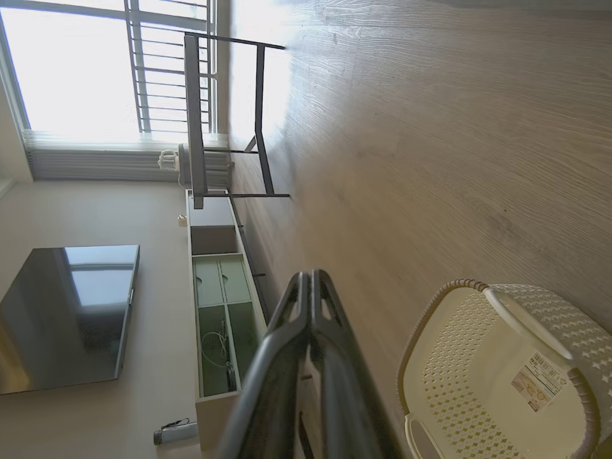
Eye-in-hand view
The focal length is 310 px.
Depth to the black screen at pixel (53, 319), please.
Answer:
175 cm, roughly.
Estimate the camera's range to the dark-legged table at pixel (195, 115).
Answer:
About 132 cm.
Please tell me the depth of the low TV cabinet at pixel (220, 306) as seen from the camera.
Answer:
The low TV cabinet at pixel (220, 306) sits about 169 cm away.
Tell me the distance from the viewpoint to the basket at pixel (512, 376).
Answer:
Estimated at 48 cm.
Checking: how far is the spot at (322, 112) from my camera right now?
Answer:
Roughly 115 cm.
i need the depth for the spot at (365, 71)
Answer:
It's about 86 cm away.
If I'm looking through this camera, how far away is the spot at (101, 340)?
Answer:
Its depth is about 169 cm.
